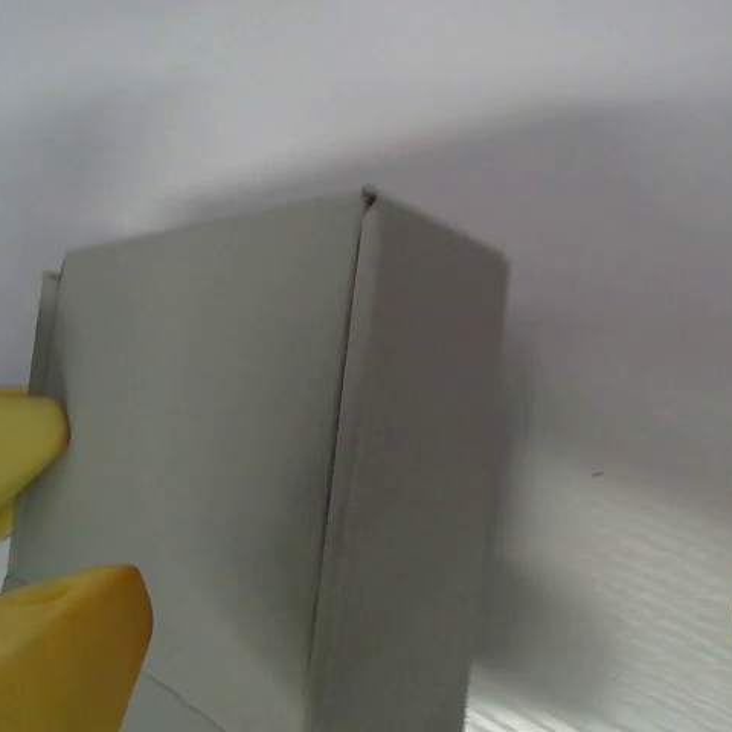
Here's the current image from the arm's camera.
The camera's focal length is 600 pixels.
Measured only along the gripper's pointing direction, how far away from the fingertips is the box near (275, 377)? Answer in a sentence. Depth-wise, along the approach, the box near (275, 377) lies in front of the fingers by 0.023 m.
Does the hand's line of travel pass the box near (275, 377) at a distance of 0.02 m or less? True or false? False.
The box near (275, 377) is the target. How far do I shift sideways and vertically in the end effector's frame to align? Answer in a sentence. To center the box near (275, 377) on the tool axis, the gripper moves 0.029 m left and 0.026 m up.
